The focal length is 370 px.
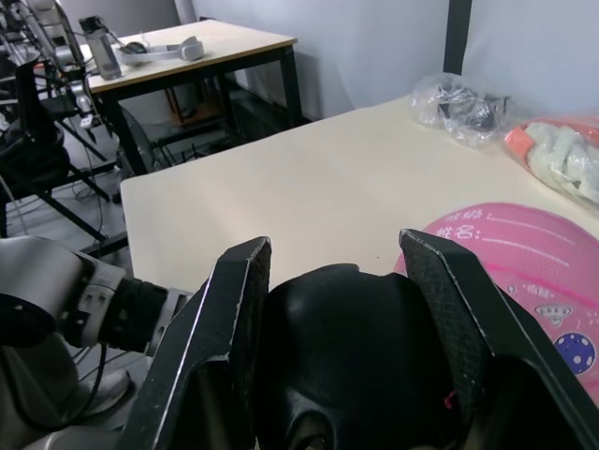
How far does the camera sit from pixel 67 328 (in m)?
0.291

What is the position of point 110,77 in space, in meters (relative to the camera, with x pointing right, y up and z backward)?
(-0.698, 0.534, -1.346)

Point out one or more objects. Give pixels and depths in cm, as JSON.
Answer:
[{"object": "black handle", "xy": [336, 367], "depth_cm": 6.6}]

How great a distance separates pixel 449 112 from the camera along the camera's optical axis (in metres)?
0.749

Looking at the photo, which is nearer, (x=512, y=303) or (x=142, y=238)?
(x=512, y=303)

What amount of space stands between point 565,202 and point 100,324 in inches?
24.35

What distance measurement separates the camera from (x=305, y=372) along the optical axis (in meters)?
0.067

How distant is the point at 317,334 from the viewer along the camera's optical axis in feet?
0.235

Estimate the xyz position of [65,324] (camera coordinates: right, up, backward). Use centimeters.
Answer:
(-18.7, -8.3, -29.0)

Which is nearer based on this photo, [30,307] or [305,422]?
[305,422]

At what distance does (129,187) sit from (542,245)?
2.427 feet

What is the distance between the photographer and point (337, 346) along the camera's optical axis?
70 millimetres

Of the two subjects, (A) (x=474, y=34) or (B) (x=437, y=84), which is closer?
(B) (x=437, y=84)

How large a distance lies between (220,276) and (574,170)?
60.5 cm

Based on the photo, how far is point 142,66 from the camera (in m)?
1.460

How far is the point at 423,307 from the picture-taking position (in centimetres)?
8.0

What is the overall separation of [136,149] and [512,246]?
1526 millimetres

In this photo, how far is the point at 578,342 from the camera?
0.230 metres
